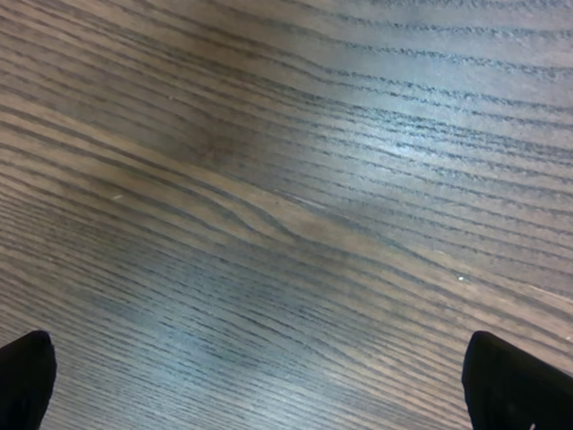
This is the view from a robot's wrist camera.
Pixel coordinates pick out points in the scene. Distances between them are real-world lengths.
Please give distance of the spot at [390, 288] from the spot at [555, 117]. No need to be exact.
91 mm.

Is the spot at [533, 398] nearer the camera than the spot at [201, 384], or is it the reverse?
The spot at [533, 398].

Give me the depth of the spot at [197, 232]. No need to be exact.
166 mm.

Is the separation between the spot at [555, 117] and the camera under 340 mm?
Yes.

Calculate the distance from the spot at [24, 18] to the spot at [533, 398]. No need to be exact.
198 mm.

